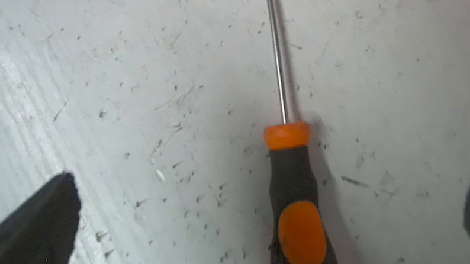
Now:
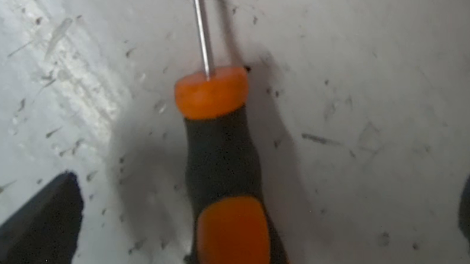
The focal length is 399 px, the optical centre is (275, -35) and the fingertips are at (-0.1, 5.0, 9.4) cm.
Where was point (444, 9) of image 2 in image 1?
[432, 95]
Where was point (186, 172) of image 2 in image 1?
[270, 187]
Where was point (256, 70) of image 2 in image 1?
[311, 127]
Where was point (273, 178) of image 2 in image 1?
[322, 207]
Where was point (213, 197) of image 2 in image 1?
[290, 200]
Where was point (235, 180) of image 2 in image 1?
[304, 191]
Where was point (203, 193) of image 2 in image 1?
[283, 198]
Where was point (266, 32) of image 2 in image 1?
[318, 103]
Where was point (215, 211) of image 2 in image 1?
[292, 209]
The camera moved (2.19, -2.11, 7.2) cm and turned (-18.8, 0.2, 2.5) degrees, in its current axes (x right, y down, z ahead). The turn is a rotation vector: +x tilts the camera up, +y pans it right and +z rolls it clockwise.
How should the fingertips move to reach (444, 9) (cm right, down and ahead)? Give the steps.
Same point in image 1: (432, 95)
Lens distortion: small, but non-square pixels can throw off triangulation
Depth by eye: about 11.5 cm
Right of the camera = (x - centre x) * depth / focal length = (444 - 275) * 11.5 / 399 = 4.9 cm
Down from the camera = (y - centre y) * depth / focal length = (9 - (-35)) * 11.5 / 399 = 1.3 cm
Offset = (right, down, depth) - fingertips = (4.9, 1.3, 11.5) - (-0.1, 5.0, 9.4) = (5.0, -3.7, 2.1) cm
Would closing now pinch that exact spot? no
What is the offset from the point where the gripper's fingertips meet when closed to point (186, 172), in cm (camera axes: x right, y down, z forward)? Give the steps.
Same point in image 1: (270, 187)
Lens distortion: small
Without the rotation = (270, 187) rotated by (18.8, -0.2, -2.5) degrees = (275, 38)
Shift in y = 38 - 172 = -134 px
Pixels from centre = 38 - (-35) = 73 px
Depth = (focal length * move down - pixels from centre * move ahead) / shift = (399 * (-2.11) - 73 * 7.2) / (-134) = (-841.89 - 525.6) / (-134) = -1367.49 / (-134) = 10.2 cm
Right of the camera: about -2.3 cm
Down from the camera: about 5.0 cm
Offset = (right, down, depth) - fingertips = (-2.3, 5.0, 10.2) - (-0.1, 5.0, 9.4) = (-2.2, 0.0, 0.8) cm
Would closing now pinch that exact spot? maybe
